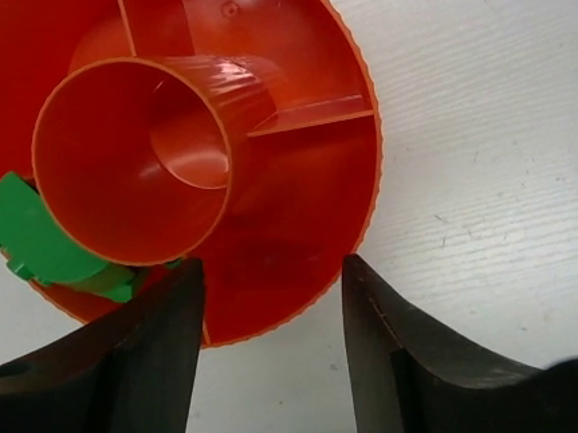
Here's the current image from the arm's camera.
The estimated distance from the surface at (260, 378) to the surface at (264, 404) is 1.7 cm.
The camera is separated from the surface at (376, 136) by 16.4 cm.
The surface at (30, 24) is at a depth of 18.9 cm.
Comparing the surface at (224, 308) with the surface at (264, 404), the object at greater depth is the surface at (264, 404).
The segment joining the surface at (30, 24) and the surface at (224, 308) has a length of 12.6 cm.
